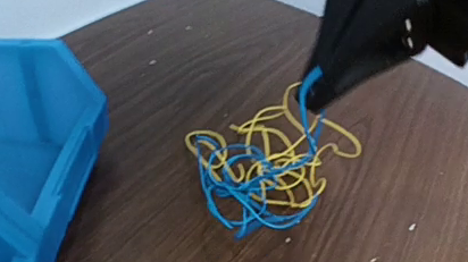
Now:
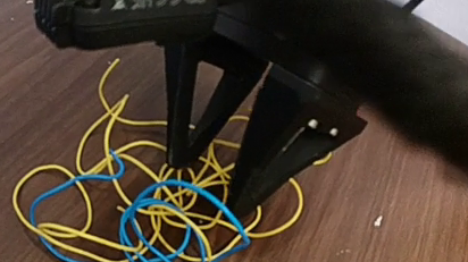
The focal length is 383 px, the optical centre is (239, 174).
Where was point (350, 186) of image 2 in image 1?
[393, 203]
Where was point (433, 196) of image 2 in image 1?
[452, 213]
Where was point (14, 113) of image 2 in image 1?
[163, 145]
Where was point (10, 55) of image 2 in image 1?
[150, 102]
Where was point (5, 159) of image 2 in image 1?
[162, 175]
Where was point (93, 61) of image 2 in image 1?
[215, 112]
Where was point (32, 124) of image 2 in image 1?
[178, 153]
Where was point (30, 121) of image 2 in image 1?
[176, 151]
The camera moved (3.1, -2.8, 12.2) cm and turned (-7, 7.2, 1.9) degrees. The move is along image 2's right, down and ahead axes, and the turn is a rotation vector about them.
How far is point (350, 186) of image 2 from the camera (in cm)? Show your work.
In image 1: (393, 203)
Lens distortion: too large to triangulate
Depth by eye ≈ 24.4 cm
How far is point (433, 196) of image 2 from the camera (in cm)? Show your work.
In image 1: (452, 213)
Lens distortion: too large to triangulate
Depth by eye ≈ 25.5 cm
